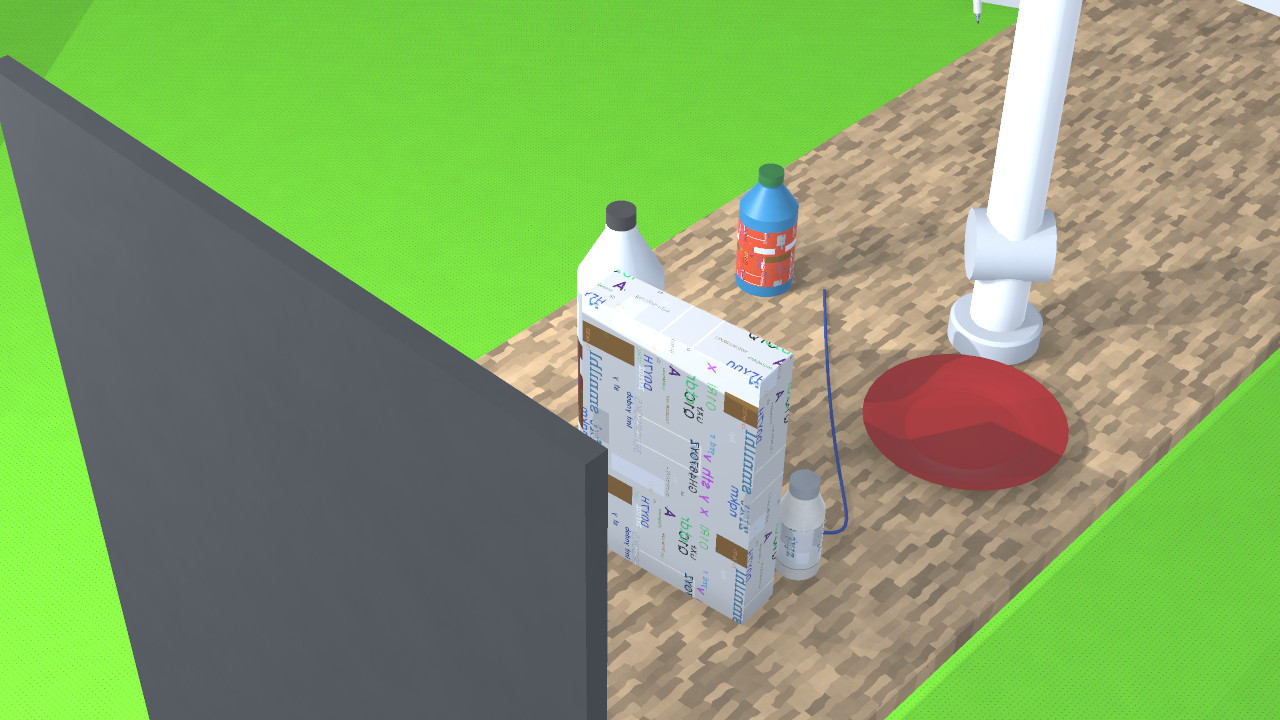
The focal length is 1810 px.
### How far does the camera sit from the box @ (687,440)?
About 1.67 metres.

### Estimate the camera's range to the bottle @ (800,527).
That's 1.77 metres.

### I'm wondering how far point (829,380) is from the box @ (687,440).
Around 0.42 metres.

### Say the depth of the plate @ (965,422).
Roughly 1.99 metres from the viewpoint.

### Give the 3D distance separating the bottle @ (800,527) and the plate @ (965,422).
Somewhere around 0.32 metres.

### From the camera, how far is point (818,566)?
Approximately 1.82 metres.

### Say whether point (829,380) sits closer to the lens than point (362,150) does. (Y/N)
Y

